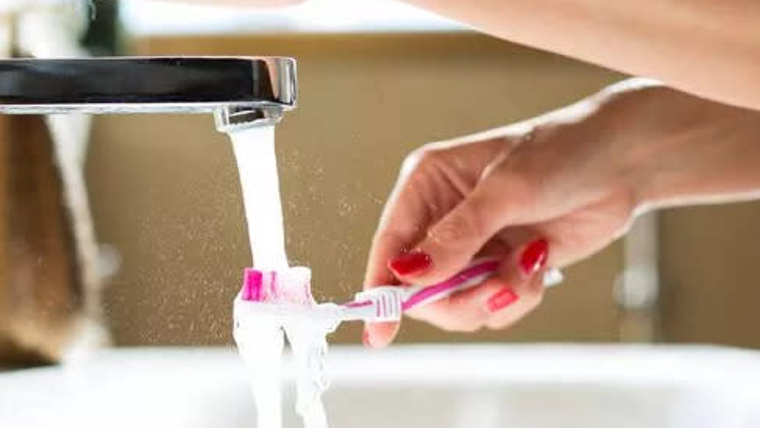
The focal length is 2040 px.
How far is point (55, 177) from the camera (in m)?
0.987
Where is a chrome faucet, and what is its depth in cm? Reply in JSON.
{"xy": [64, 75], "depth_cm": 75.9}
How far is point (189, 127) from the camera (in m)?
0.988
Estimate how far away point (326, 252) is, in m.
0.965
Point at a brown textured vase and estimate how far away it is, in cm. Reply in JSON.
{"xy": [16, 249], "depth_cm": 96.3}
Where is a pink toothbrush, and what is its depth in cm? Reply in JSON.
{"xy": [362, 305], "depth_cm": 84.6}
